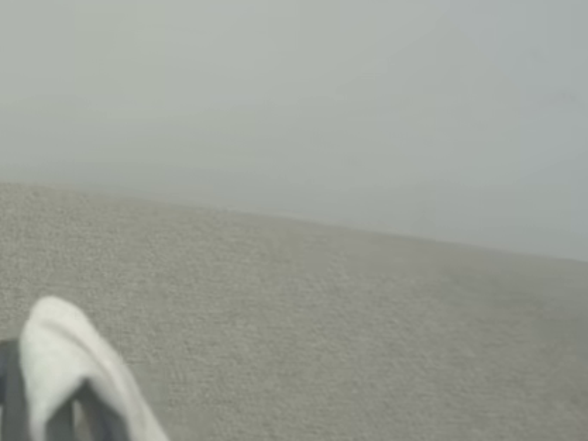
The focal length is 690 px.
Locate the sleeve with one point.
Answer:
(75, 367)

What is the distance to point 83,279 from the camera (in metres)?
0.31

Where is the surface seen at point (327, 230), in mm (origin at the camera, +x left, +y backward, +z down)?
(-19, -454, 6)

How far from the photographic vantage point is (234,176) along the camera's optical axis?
2.071 ft

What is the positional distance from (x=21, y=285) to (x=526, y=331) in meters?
0.27

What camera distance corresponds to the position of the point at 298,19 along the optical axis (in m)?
0.58

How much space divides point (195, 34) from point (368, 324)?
0.30m

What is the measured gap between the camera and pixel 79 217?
0.37 meters

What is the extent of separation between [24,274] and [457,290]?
0.25 metres

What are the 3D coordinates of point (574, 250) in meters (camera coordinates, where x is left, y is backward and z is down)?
(-0.271, -0.807, 0.034)

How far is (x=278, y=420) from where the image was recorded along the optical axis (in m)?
0.27

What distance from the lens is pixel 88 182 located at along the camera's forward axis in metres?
0.58

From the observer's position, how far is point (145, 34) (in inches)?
21.25

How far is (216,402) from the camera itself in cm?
26.8

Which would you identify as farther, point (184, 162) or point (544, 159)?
point (544, 159)

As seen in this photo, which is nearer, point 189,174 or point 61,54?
point 61,54

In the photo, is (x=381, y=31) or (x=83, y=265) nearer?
(x=83, y=265)

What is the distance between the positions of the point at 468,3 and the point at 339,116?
0.12 m
